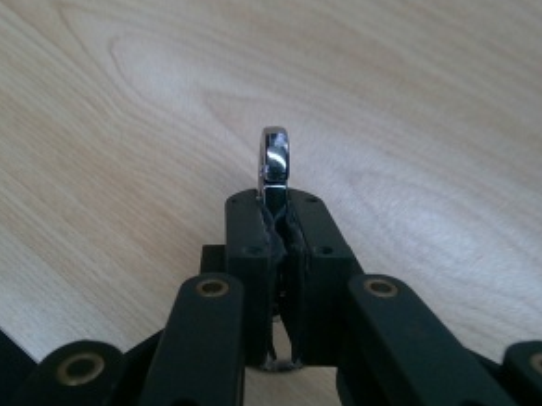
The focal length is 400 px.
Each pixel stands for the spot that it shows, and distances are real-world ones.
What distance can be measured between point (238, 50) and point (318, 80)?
0.100 feet

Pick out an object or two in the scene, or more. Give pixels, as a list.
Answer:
- small shiny metal ring (273, 162)

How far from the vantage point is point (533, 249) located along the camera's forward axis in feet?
0.421

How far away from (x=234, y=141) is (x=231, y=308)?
0.079m

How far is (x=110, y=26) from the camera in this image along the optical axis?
146 millimetres

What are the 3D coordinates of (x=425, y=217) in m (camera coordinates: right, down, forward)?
(0.048, 0.005, 0.130)

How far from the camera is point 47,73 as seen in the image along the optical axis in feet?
0.463

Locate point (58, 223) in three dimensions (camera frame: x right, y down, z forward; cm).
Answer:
(-7.0, 0.7, 12.8)

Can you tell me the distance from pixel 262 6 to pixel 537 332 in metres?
0.138

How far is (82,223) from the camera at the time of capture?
0.419 ft

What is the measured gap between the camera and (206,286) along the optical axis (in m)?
0.073

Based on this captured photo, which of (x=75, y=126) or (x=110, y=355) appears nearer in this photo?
(x=110, y=355)

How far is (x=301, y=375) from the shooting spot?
119 millimetres

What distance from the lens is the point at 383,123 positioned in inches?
5.41

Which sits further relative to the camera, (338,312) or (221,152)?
(221,152)

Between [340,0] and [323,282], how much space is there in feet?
0.376

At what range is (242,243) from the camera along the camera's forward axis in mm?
82
